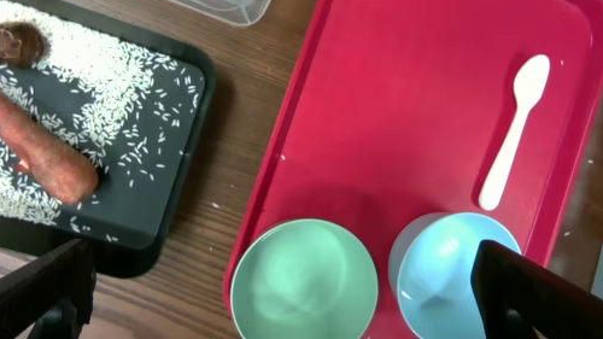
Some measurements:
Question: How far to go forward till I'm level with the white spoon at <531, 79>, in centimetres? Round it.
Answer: 29 centimetres

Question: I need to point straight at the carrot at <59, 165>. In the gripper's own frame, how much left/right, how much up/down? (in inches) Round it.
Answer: left by 7 inches; down by 3 inches

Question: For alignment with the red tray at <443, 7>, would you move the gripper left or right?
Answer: right

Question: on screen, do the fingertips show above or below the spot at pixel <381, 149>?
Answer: below

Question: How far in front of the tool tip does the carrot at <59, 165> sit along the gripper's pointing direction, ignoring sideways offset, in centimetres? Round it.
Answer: 18 centimetres

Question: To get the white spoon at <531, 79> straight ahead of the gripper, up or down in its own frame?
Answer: down

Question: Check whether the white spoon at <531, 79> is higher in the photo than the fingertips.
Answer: yes

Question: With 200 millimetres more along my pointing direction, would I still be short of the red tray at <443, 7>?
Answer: yes

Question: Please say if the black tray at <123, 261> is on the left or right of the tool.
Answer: left

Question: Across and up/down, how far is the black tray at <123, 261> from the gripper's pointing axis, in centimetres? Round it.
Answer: left by 14 centimetres; down by 18 centimetres

